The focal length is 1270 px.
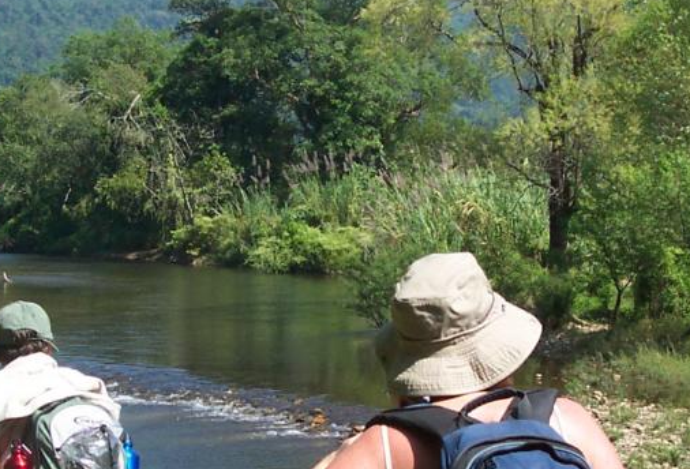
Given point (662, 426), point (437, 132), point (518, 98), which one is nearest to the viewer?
point (662, 426)

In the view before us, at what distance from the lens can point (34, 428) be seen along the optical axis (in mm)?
3657

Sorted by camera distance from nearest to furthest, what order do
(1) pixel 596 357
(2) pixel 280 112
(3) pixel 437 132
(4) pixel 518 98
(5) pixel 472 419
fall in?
(5) pixel 472 419 < (1) pixel 596 357 < (4) pixel 518 98 < (3) pixel 437 132 < (2) pixel 280 112

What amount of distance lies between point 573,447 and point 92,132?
48.2m

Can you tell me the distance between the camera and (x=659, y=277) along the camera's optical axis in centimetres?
1730

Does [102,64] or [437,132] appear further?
[102,64]

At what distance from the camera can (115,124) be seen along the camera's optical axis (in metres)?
48.1

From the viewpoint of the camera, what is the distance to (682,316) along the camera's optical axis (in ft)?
56.5

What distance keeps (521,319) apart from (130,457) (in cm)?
171

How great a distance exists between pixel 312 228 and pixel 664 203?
20.9 meters

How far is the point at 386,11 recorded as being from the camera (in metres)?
23.8

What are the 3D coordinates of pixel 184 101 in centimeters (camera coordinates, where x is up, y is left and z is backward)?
(498, 601, -4754)

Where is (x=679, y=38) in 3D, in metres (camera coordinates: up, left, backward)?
(2.83, -4.85, -18.57)

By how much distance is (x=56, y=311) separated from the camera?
25.6 meters

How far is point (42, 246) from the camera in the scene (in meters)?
49.6

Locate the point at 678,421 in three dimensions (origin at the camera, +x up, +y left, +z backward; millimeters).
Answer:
(-1998, -3550, -13575)

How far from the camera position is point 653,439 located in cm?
1312

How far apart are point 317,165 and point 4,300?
1712cm

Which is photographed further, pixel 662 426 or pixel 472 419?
pixel 662 426

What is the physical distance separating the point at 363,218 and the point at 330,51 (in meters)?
14.6

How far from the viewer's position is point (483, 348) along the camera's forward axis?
2.49 metres

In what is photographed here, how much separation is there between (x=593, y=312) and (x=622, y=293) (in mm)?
1053

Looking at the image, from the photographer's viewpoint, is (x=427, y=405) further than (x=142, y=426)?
No
